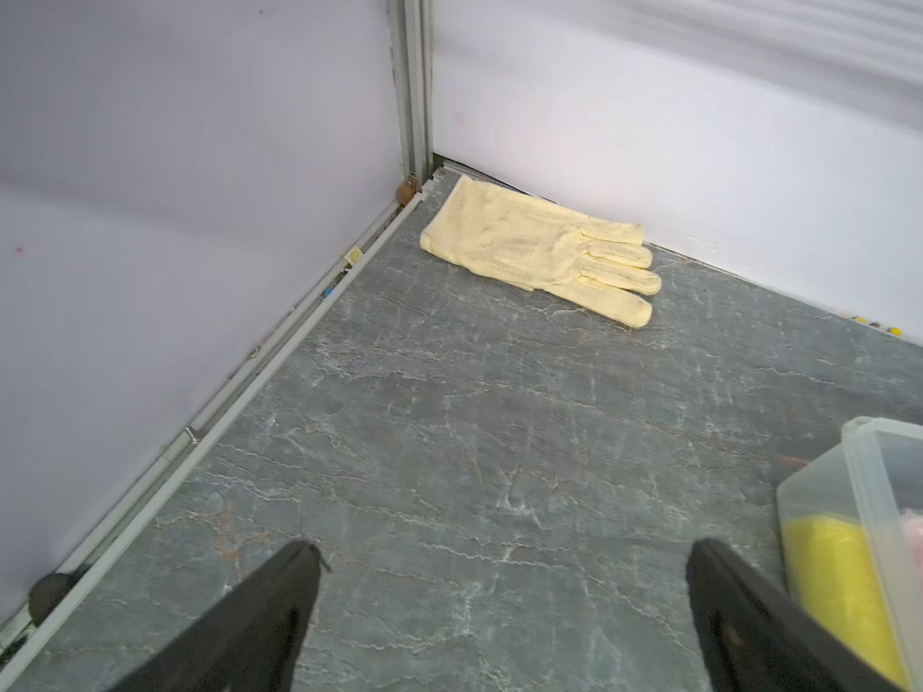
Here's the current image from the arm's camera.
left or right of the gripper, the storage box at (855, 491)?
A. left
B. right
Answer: B
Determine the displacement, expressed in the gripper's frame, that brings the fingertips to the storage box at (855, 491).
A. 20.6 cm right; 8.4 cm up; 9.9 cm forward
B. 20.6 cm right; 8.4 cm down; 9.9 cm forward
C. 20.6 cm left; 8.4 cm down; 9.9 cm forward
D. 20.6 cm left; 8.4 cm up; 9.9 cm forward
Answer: B
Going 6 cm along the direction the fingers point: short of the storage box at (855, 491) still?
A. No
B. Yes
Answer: B
